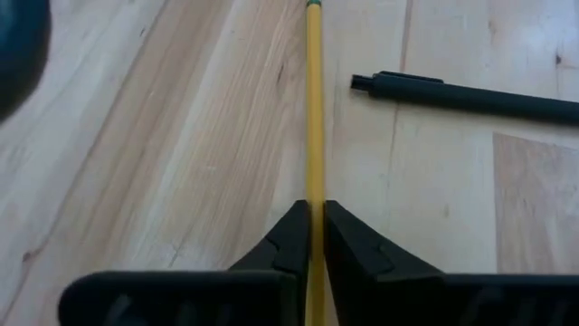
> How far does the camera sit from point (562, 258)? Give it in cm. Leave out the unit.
8.8
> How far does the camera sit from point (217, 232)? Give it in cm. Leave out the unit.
8.9
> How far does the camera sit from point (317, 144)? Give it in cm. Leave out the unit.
9.2
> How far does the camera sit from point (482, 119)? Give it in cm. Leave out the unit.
9.9
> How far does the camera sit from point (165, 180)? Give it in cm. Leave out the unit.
9.2
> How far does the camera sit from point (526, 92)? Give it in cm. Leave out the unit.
10.1
